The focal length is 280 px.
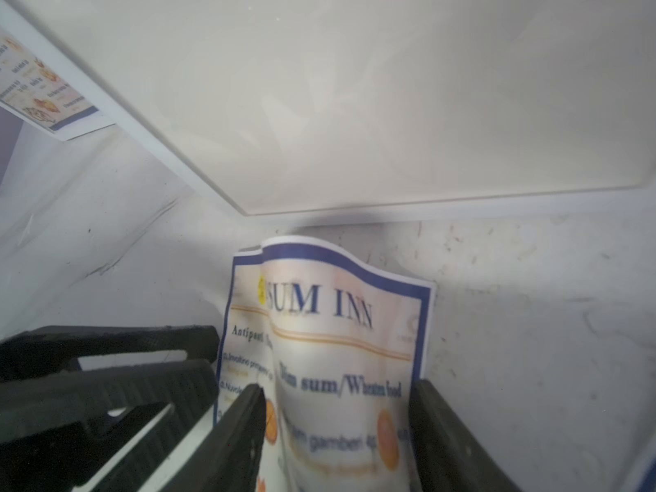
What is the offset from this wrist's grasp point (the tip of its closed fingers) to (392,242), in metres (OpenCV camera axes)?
(0.024, -0.050, 0.019)

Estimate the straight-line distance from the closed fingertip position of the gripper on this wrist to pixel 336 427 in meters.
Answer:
0.01

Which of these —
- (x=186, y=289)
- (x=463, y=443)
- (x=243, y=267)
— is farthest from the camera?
(x=186, y=289)

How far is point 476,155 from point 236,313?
12.3 cm

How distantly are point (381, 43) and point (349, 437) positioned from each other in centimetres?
9.7

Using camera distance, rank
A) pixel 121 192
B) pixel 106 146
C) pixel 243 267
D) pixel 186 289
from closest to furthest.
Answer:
pixel 243 267
pixel 186 289
pixel 121 192
pixel 106 146

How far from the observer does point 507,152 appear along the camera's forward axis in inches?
3.16

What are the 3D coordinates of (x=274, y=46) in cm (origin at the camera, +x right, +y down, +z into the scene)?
(-1.3, -4.6, 6.8)

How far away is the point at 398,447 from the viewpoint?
8.8 cm

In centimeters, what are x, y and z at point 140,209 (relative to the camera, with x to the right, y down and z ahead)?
(-14.4, -2.7, 21.7)

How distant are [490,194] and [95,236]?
0.977 feet

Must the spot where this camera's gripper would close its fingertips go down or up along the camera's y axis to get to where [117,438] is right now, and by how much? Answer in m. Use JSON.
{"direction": "down", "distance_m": 0.033}

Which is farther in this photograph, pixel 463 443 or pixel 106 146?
pixel 106 146

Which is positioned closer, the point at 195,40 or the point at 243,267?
the point at 195,40

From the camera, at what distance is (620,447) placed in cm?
7.3

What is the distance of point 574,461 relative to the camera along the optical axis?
76 millimetres

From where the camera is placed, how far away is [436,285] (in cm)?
10.3

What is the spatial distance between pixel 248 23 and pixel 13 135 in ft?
2.17

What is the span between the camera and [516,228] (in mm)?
94

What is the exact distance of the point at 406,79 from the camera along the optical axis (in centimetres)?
6.8

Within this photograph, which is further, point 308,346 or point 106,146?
point 106,146

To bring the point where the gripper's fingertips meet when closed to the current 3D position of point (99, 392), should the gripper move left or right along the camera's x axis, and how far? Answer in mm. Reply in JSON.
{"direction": "left", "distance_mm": 73}

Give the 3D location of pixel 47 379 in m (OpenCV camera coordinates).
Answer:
(-0.084, 0.037, 0.086)

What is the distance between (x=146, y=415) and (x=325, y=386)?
0.10 m

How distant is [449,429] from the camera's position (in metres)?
0.07

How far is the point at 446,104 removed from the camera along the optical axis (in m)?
0.07
